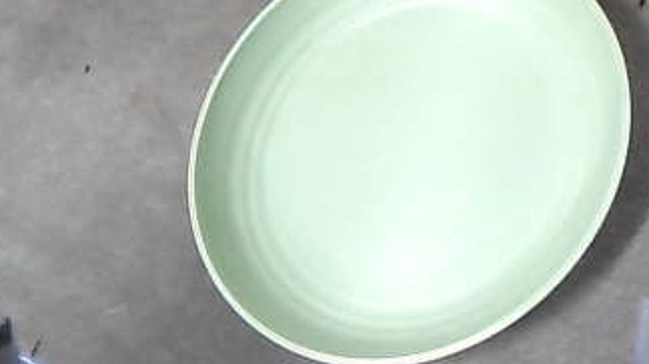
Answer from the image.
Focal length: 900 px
Is the round pale mint-green plate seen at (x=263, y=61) sitting left or right of the fingertips?
=> left
Give the along-axis distance from the fingertip plane to the round pale mint-green plate.
=> about 302 mm
